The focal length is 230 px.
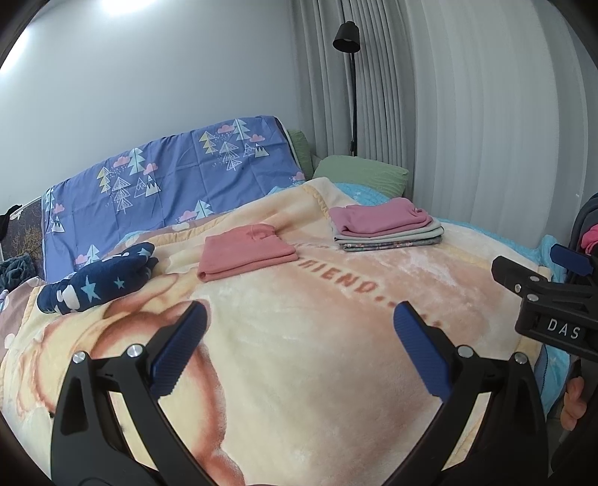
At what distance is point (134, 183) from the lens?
0.867 meters

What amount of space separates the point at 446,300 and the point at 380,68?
1.072 meters

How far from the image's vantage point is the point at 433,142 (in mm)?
808

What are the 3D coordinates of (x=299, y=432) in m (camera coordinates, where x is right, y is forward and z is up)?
(-0.001, 0.171, -0.203)

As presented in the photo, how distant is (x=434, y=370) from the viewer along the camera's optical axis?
0.209 ft

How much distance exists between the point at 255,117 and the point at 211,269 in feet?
3.542

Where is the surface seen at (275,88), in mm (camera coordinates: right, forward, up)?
(-173, 1323, 1011)

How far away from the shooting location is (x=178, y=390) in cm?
20.4

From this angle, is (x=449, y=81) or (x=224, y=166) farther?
(x=224, y=166)

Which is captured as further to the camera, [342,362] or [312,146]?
[312,146]

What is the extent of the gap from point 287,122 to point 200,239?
1.153m

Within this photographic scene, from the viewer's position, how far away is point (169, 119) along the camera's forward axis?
1.008 metres

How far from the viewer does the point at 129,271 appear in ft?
1.261

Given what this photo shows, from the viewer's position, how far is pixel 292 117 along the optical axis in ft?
4.801

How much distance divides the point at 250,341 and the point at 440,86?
1083 millimetres

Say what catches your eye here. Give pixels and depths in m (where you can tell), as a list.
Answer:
- folded salmon shirt [245,256]: 0.461 m
- green pillow [363,176]: 0.988 m
- black floor lamp [348,37]
- peach blanket [307,374]: 0.228 m

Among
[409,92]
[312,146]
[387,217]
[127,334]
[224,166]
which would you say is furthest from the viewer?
[312,146]

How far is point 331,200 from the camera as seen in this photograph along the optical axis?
2.554 feet
